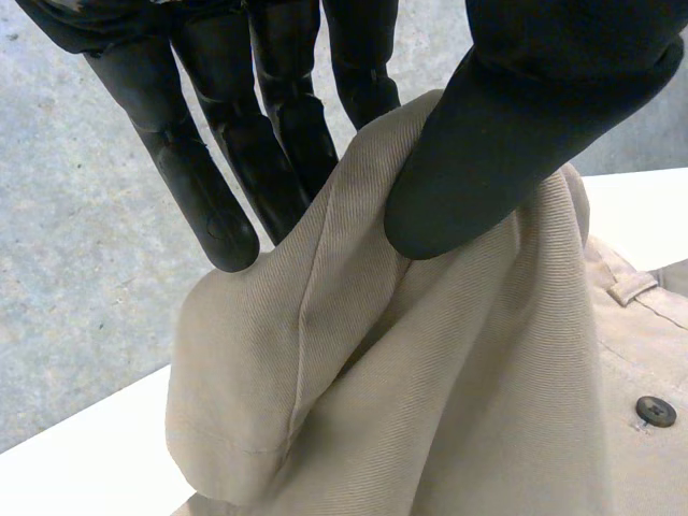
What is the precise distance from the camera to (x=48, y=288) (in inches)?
22.73

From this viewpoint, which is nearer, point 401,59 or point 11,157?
point 11,157

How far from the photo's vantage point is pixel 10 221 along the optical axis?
0.551 metres

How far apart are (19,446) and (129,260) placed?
286mm

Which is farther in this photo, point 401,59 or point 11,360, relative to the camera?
point 401,59

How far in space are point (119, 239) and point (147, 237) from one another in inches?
1.48

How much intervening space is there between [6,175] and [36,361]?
0.830ft

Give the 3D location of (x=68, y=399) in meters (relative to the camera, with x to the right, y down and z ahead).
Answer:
(-0.397, 0.198, 0.599)

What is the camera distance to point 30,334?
0.572m

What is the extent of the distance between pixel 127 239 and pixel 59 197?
0.100 metres

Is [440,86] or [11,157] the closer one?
[11,157]

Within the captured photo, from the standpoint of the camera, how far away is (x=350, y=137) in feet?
2.544

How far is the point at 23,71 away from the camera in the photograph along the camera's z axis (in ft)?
1.788

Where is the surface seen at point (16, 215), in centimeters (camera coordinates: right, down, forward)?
(-43.5, -6.1, 55.4)

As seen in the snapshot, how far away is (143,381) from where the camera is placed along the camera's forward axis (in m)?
0.635

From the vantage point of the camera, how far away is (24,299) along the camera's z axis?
0.565 metres

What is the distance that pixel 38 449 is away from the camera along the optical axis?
551 mm

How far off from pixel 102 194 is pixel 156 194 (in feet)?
0.233

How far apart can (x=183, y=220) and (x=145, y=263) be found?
0.279 ft

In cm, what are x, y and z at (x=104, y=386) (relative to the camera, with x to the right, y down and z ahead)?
(-35.6, 18.5, 62.0)

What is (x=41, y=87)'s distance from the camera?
1.822 ft
